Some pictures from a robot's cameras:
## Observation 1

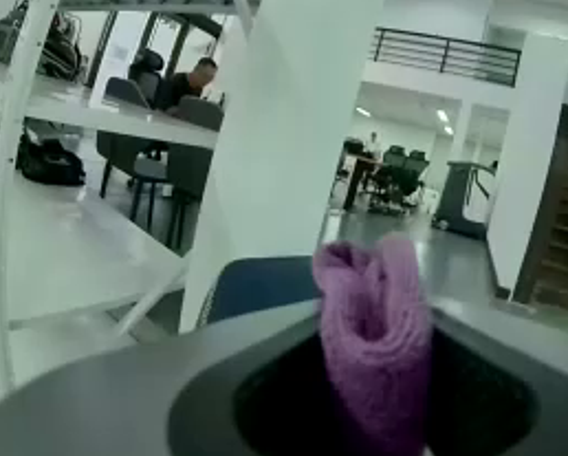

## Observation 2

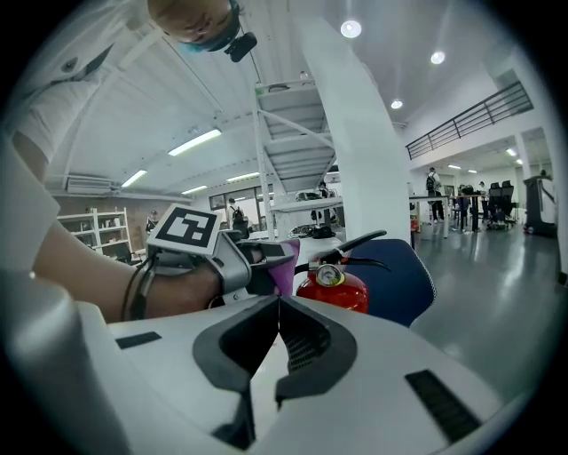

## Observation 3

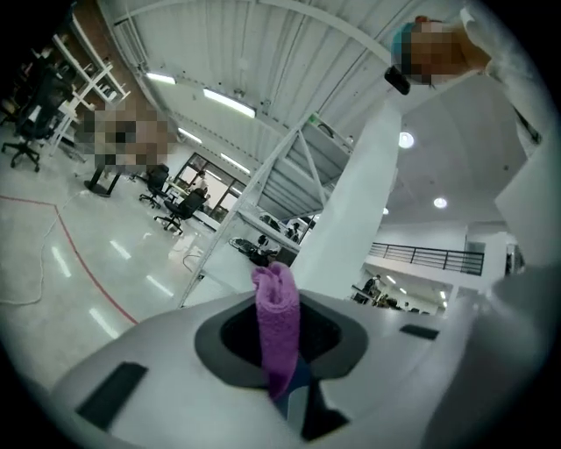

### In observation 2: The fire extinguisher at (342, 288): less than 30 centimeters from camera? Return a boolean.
true

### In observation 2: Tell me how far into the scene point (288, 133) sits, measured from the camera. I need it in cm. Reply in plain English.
I'd say 126.1 centimeters.

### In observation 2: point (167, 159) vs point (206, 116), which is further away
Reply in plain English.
That would be point (167, 159).

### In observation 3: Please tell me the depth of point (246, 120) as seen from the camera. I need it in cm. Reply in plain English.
248.3 centimeters, roughly.

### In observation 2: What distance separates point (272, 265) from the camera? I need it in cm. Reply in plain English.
Roughly 17.4 centimeters.

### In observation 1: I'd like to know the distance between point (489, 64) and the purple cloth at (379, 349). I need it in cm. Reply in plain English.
Somewhere around 620.0 centimeters.

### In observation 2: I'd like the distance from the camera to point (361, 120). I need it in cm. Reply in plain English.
43.7 centimeters or so.

